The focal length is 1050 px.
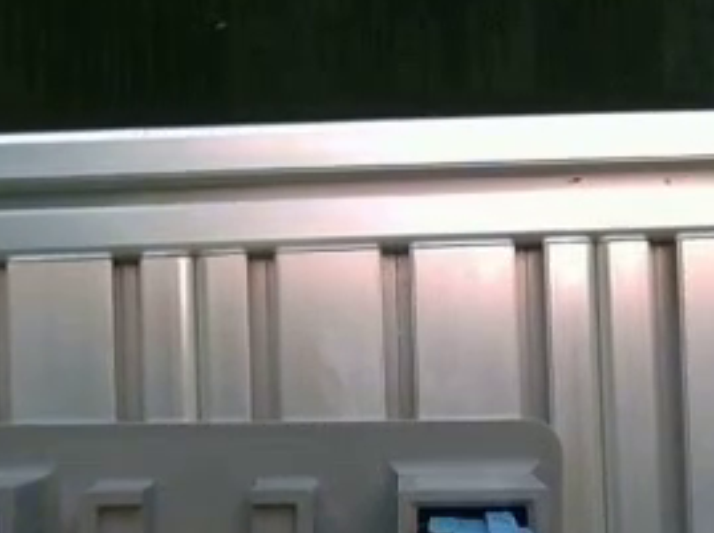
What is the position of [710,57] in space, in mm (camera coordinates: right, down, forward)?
(386, -229, 1131)

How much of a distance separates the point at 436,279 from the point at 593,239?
1.91 inches

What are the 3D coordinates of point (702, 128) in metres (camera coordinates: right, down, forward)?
(0.104, -0.041, 0.311)

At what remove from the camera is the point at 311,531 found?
0.957 feet

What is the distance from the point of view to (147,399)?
31.2 centimetres

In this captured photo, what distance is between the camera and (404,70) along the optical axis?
1.145 metres

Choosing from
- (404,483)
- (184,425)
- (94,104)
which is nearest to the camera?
(404,483)

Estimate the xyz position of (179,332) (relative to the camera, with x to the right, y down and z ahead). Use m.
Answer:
(-0.052, 0.020, 0.314)

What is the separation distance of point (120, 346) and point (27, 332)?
27 millimetres

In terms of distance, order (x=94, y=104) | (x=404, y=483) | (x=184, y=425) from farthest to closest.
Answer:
(x=94, y=104), (x=184, y=425), (x=404, y=483)

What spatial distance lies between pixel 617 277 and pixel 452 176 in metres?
0.058

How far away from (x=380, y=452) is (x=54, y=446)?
93mm

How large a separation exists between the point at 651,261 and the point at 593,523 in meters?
0.080

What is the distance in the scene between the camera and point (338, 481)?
29.9 cm

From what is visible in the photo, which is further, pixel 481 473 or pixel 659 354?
pixel 659 354

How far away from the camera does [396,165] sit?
31.4 centimetres

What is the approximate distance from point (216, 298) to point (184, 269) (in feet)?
0.042

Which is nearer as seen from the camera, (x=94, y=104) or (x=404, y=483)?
(x=404, y=483)

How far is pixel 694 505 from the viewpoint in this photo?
11.86 inches

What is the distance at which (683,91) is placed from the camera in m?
1.128

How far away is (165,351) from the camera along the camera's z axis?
0.313 meters

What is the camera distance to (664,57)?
113.3 cm
